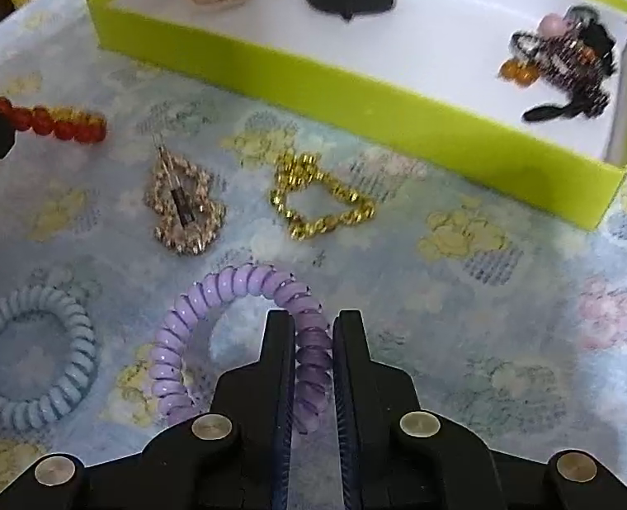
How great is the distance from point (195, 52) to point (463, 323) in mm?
166

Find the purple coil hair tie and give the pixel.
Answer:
(230, 340)

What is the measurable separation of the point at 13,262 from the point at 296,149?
0.125 meters

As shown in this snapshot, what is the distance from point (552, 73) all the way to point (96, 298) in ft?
0.724

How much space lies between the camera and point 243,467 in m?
0.071

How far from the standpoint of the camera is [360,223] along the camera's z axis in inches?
7.12

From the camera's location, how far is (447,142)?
0.590ft

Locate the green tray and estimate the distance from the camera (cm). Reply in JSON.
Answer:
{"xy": [395, 101], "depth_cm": 17.8}

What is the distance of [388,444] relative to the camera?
74 millimetres

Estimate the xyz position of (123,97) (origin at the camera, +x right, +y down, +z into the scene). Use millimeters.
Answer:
(-95, -77, 232)

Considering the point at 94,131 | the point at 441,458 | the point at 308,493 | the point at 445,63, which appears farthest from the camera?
the point at 445,63

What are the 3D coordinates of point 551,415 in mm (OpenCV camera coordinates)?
(71, 50, 137)

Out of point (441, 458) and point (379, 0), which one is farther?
point (379, 0)

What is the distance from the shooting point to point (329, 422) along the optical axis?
0.142 meters

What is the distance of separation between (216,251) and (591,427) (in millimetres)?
138

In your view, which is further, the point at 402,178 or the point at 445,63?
the point at 445,63

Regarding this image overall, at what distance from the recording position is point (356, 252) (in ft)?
0.571

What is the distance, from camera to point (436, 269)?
0.168m

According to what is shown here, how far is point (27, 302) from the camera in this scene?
16.3cm
